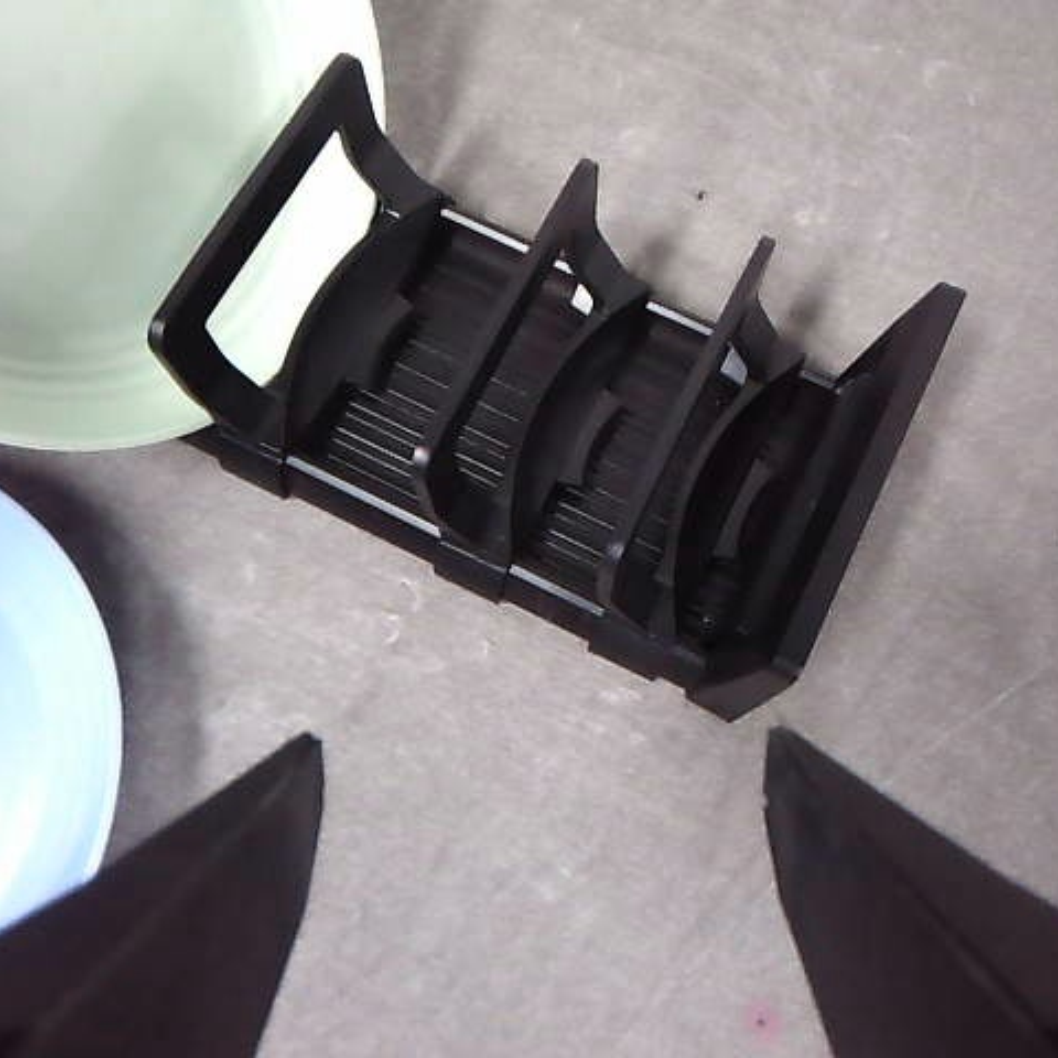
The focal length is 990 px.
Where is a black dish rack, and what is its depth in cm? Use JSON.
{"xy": [589, 419], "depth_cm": 32.3}
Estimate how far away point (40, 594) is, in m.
0.297
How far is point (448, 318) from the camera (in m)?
0.342
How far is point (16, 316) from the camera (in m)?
0.275
